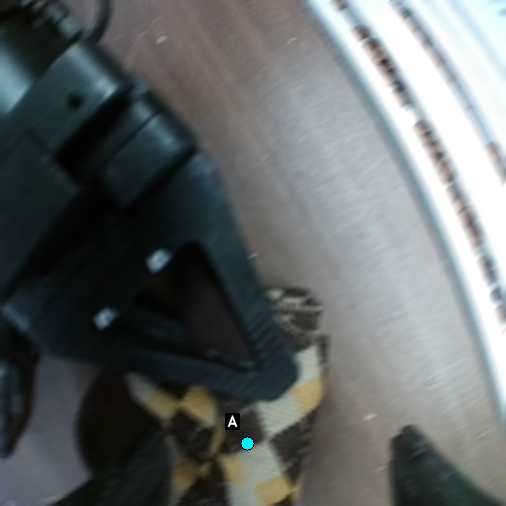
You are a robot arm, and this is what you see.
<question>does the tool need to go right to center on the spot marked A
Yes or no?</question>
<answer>No.</answer>
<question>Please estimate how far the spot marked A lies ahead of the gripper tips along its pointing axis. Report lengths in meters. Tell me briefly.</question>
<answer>Close to 0.011 m.</answer>
